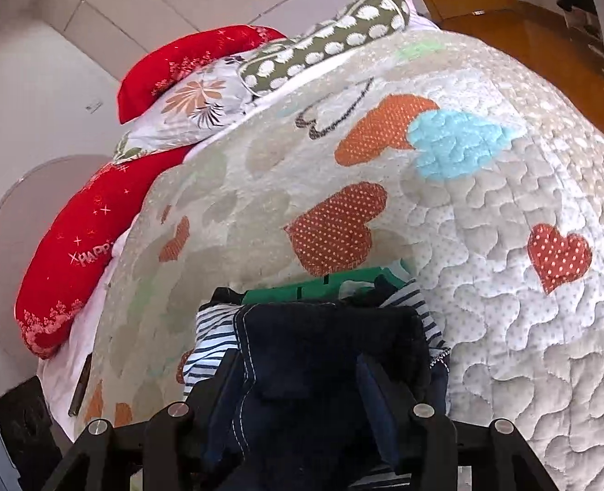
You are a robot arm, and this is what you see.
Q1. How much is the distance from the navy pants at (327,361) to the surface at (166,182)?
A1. About 66.3 cm.

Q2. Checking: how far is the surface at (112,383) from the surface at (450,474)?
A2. About 45.9 cm.

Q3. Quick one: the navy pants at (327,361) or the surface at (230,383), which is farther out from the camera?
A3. The navy pants at (327,361).

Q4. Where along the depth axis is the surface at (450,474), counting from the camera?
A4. About 4.2 cm.

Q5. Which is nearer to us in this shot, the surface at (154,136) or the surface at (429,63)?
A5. The surface at (429,63).

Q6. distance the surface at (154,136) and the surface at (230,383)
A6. About 75.7 cm.

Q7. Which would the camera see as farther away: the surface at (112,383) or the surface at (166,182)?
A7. The surface at (166,182).

